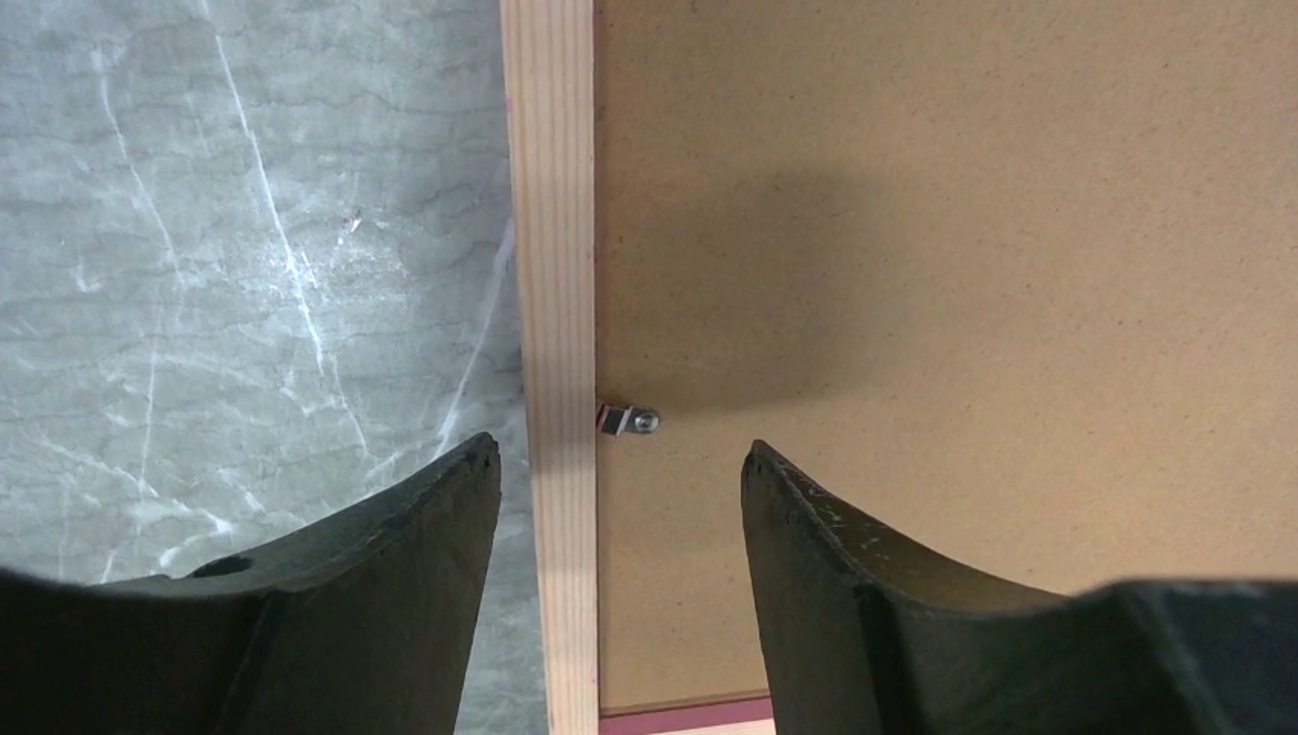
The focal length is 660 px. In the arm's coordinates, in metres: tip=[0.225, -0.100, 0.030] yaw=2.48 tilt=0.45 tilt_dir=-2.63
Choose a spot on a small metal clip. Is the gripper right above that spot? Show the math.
Small metal clip: pixel (623, 420)
Going straight down, the gripper lands at: (610, 410)
Gap right in the picture ≈ 0.003 m
Gap up in the picture ≈ -0.003 m
Picture right, in the arm's axes = (cos(yaw), sin(yaw)) = (cos(2.48), sin(2.48)) = (-0.789, 0.614)
Picture up, in the arm's axes = (-sin(yaw), cos(yaw)) = (-0.614, -0.789)
Move = gap right · picture right + gap up · picture up = 0.003 · (-0.789, 0.614) + (-0.003) · (-0.614, -0.789) = (-0.001, 0.004) m
Goal = tip + move = (0.225, -0.100) + (-0.001, 0.004) = (0.224, -0.096) m
Length of the move = √((-0.001)² + 0.004²) = 0.004 m
Lined up (within 0.02 m)? 0.004 < 0.02, so yes
